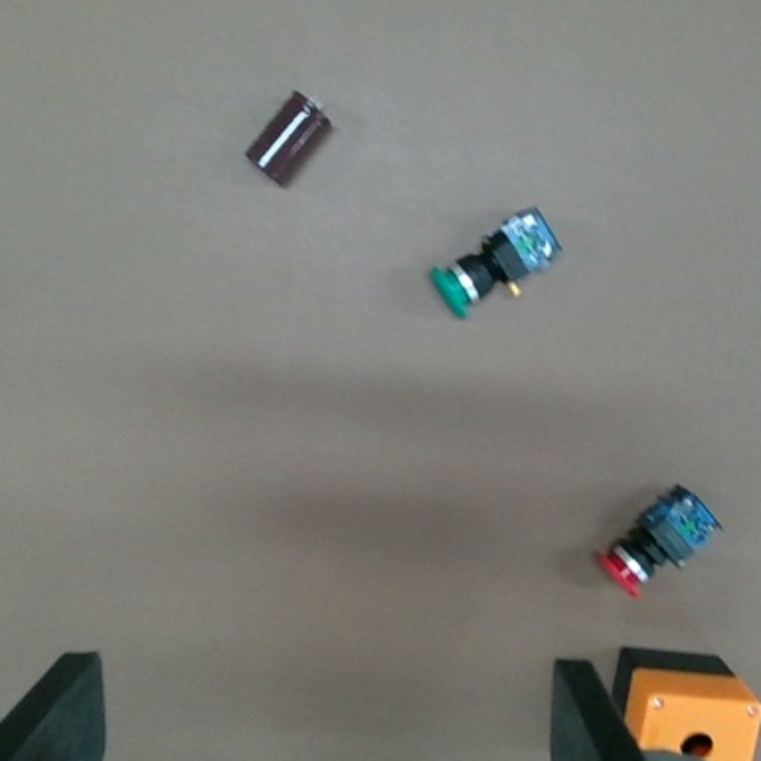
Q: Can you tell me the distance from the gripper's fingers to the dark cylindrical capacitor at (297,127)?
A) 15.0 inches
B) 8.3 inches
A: A) 15.0 inches
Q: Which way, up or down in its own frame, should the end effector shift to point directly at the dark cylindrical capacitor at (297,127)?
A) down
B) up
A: B) up
